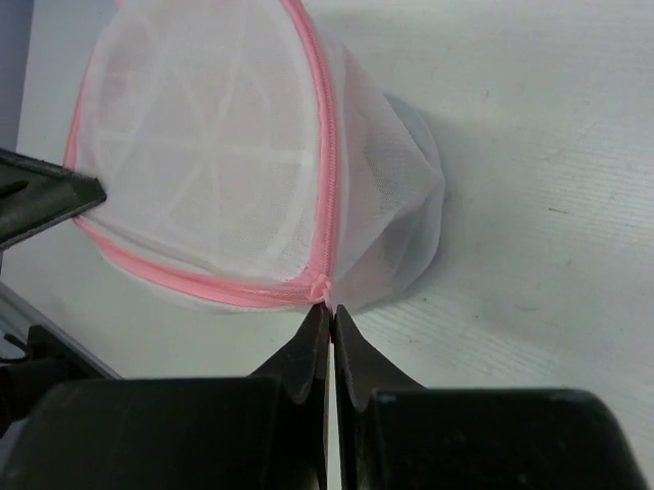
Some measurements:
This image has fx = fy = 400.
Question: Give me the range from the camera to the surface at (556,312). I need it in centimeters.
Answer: 22.1 cm.

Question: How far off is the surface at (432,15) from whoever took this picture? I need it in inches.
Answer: 10.1 in.

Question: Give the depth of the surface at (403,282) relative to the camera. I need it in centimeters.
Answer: 26.2 cm.

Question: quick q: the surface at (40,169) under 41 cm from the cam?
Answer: Yes.

